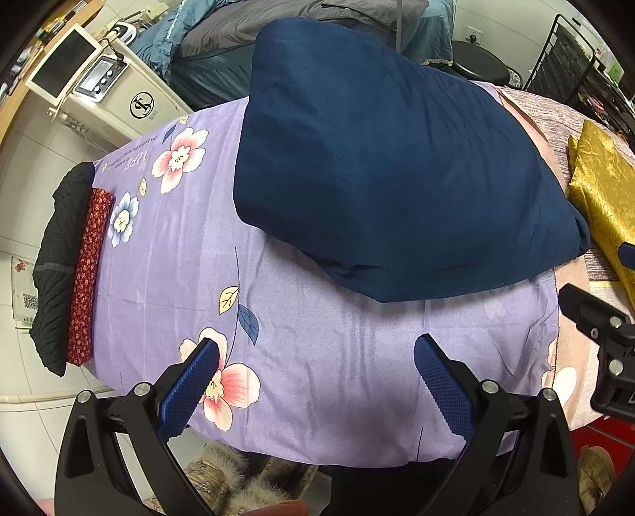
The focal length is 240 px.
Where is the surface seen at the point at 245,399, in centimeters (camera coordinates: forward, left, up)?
(34.5, 11.9, -22.2)

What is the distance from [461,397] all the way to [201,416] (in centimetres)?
46.7

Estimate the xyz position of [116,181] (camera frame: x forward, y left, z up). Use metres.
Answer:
(0.537, 0.633, 0.264)

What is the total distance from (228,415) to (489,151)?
0.559m

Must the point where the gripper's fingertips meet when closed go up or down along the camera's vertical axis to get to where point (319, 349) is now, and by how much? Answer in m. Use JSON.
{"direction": "down", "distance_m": 0.087}

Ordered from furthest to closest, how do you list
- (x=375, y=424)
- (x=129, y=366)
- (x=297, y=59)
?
(x=129, y=366), (x=375, y=424), (x=297, y=59)

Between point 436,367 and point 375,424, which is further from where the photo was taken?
point 375,424

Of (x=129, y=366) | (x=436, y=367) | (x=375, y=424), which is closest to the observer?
(x=436, y=367)

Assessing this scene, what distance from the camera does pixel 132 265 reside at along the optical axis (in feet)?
1.493

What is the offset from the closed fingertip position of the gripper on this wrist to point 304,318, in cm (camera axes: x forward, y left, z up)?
(22.2, 1.7, -4.4)

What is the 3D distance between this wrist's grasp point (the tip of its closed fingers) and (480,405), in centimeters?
9.2

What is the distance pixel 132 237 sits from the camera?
47.1cm

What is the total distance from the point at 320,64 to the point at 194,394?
32.2 cm

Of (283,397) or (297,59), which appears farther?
(283,397)

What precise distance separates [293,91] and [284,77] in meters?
0.032

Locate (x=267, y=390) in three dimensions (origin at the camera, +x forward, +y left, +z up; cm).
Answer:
(34.1, 7.8, -19.7)

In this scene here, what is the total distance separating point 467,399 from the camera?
60 mm

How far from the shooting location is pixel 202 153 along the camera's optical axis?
1.512 feet

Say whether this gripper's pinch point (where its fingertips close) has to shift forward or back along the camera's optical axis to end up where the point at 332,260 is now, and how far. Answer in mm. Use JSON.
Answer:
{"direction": "forward", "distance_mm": 145}

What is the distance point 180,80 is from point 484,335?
73.29 inches

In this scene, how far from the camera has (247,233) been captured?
0.398 meters

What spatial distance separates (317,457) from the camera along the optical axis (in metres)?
0.301

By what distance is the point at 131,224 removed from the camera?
480 millimetres

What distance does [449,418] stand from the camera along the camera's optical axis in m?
0.070

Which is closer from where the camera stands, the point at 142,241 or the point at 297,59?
the point at 297,59

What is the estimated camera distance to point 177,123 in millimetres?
509

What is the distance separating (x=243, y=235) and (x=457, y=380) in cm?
38.5
